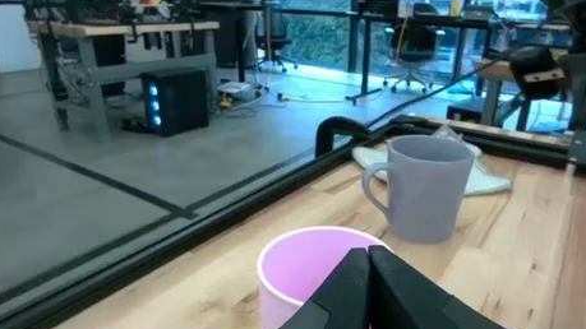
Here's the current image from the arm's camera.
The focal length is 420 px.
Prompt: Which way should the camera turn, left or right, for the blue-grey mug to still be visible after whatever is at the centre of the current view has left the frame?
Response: Right

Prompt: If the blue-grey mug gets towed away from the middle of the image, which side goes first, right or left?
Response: Right

